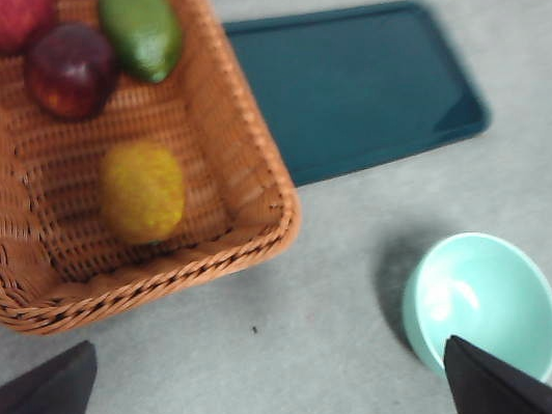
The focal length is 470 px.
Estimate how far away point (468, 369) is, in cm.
10.7
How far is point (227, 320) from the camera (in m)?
0.343
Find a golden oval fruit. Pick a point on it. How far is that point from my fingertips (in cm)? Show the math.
Where the fingertips would meet: at (276, 351), depth ≈ 12.3 cm
Golden oval fruit: at (142, 191), depth ≈ 30.1 cm
Forward = object depth - fingertip depth = 30.1 - 12.3 = 17.8 cm
Right of the fingertips ≈ -8.4 cm
Down from the fingertips ≈ -5.9 cm
Distance = √(forward² + right² + down²) = √(17.8² + (-8.4)² + (-5.9)²) = 20.5 cm
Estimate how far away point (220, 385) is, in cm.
32.8
